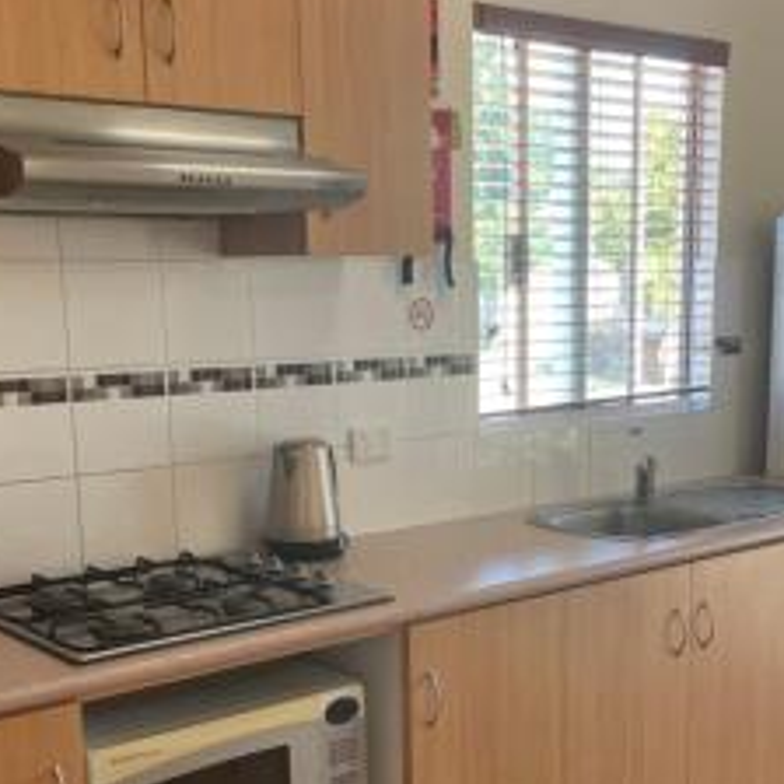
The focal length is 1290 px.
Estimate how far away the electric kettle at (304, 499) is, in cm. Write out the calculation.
Edge pixels: (305, 437), (304, 562)
True size ≈ 24.8 cm
Size in the image = sqrt((305 - 304)^2 + (562 - 437)^2) = 125 px
Depth = focal length * true size / size in the image = 1290 * 24.8 / 125 = 255.9 cm
